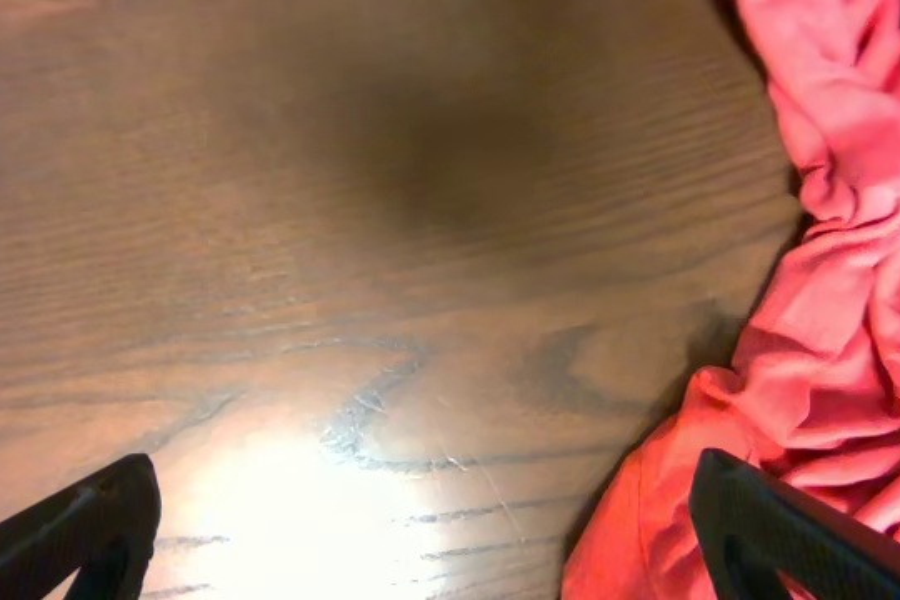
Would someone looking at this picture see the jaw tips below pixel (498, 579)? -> Nope
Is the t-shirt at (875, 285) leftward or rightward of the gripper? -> right
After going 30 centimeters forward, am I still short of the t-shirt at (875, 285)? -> Nope
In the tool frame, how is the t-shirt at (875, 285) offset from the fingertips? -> 20.4 centimeters to the right, then 2.4 centimeters down, then 15.1 centimeters forward
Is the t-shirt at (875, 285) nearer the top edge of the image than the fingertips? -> Yep
